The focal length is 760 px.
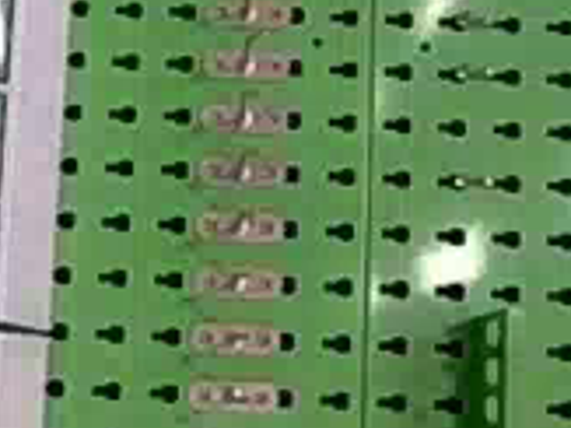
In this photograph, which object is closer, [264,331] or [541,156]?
[264,331]

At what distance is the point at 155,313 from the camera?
0.655 metres

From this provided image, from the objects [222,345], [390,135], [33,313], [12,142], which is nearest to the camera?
[12,142]

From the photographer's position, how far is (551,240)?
70.6 cm

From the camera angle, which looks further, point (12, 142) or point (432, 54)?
point (432, 54)

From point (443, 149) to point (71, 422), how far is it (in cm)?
40.9

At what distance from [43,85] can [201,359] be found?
0.264m

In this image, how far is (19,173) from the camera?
0.536 meters

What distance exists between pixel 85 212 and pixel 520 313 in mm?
376

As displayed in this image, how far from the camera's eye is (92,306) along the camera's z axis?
651 millimetres

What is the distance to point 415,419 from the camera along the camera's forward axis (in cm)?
65.7

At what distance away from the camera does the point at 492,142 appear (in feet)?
2.337

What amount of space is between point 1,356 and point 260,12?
15.54 inches

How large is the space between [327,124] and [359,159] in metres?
0.042

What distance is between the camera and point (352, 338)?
2.182 feet

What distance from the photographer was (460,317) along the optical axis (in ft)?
2.225

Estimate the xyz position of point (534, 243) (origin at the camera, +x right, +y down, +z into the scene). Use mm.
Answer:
(218, 28, 697)

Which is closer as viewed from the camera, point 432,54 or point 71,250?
point 71,250

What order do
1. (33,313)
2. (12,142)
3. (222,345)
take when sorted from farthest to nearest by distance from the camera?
(222,345), (33,313), (12,142)

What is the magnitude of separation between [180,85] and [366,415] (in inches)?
13.29

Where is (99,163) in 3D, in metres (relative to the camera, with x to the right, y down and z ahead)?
(-0.168, -0.045, 0.677)

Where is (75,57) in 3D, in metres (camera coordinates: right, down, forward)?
(-0.196, -0.144, 0.705)

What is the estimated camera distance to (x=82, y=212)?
2.187 ft
